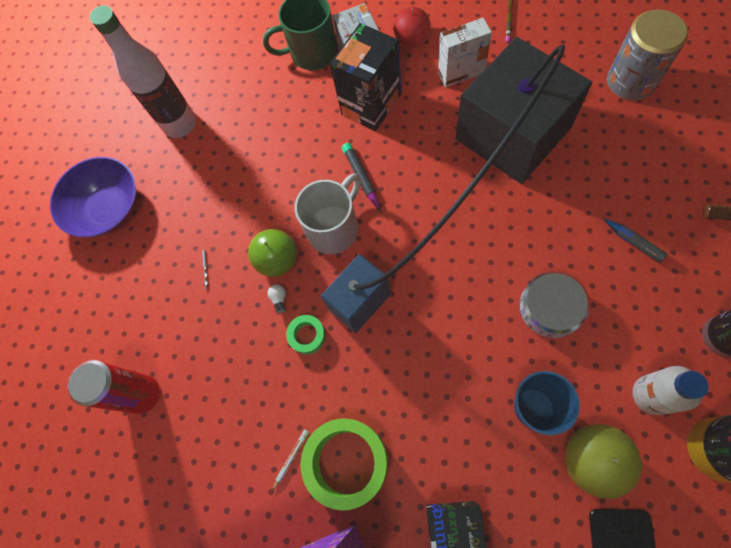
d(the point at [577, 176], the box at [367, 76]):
339mm.
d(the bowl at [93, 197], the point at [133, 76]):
220mm.
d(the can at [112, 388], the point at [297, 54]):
576mm.
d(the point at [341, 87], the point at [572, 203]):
377mm.
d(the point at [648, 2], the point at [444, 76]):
364mm.
